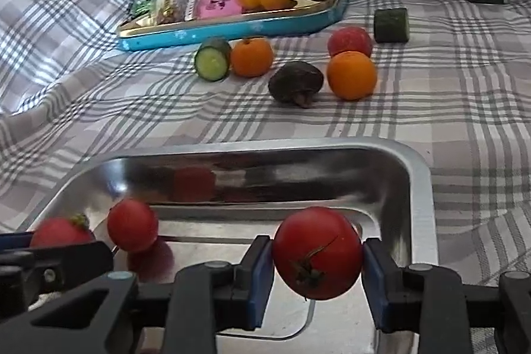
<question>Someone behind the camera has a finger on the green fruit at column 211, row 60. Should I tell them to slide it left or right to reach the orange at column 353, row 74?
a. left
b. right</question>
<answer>b.</answer>
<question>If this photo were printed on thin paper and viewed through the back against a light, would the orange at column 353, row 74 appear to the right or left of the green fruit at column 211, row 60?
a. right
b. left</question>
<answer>b.</answer>
